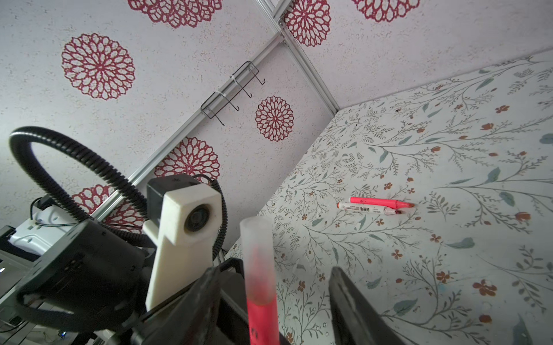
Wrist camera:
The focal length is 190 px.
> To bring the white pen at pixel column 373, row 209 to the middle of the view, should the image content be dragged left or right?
left
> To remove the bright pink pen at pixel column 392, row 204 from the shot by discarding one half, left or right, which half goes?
right
